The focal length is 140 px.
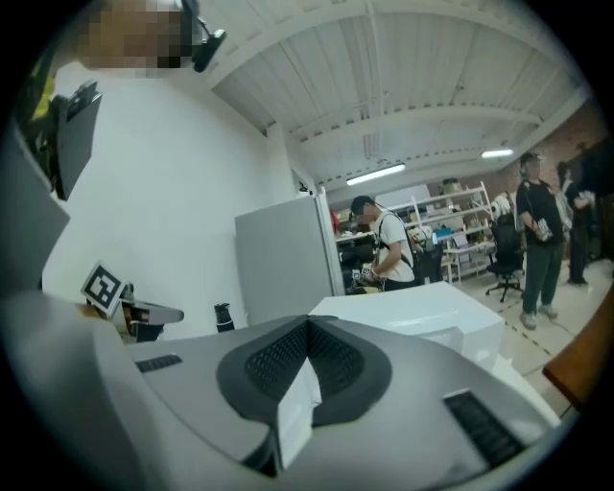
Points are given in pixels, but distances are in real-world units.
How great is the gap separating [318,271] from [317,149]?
219.2 centimetres

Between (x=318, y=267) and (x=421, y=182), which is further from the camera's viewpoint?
(x=421, y=182)

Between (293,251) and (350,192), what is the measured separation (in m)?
3.47

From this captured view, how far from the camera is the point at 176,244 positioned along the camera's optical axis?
570mm

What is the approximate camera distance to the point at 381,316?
304mm

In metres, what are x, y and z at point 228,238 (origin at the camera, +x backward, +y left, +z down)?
(-0.891, 0.520, -0.029)

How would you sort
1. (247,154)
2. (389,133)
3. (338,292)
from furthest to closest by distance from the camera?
(389,133)
(247,154)
(338,292)

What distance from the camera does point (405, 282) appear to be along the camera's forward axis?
103.1 cm

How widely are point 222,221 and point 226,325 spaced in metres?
0.63

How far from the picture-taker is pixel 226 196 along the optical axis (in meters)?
0.93

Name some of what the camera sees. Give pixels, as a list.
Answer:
- ribbed white ceiling (404, 86)

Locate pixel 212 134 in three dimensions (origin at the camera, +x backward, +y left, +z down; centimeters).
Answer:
(-84.2, 73.0, -83.1)

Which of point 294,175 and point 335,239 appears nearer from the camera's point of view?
point 335,239

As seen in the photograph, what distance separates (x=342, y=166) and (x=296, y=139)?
1382mm

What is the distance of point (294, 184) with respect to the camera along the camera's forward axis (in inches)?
59.54

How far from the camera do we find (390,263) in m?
1.05

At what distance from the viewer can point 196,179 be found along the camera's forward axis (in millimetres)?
715

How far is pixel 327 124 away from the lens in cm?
177.1
